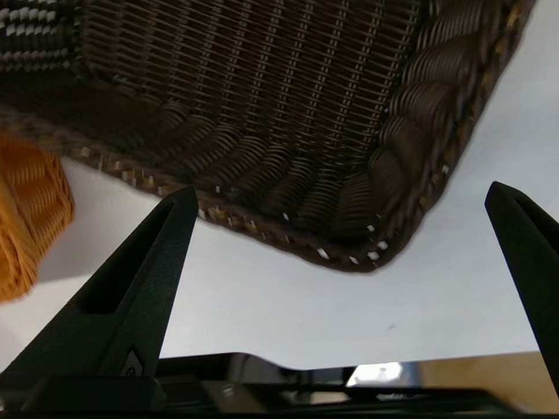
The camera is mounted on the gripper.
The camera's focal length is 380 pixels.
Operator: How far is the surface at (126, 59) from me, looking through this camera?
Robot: Around 29.4 centimetres
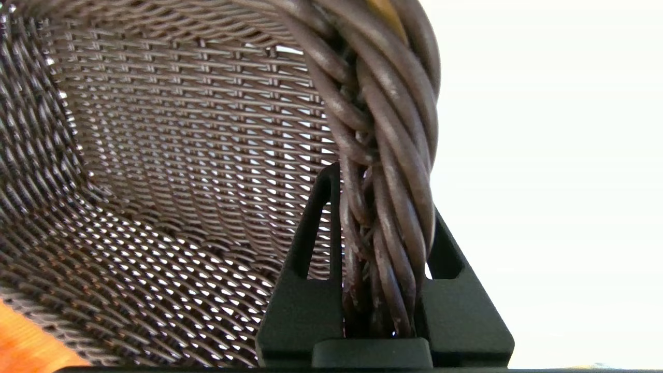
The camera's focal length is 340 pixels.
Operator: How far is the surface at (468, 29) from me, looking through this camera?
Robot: Around 23.9 centimetres
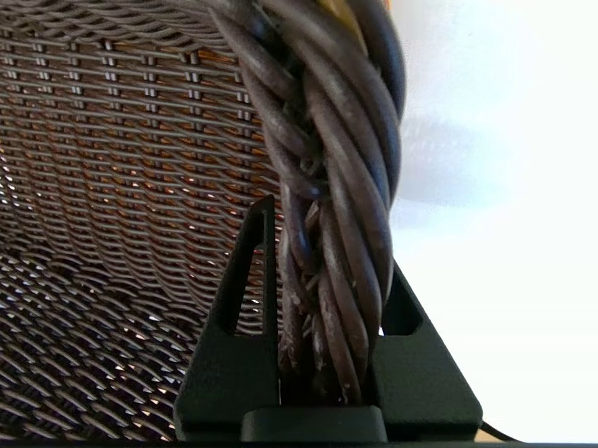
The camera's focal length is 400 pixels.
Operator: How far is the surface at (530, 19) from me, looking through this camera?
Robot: Around 25.5 centimetres
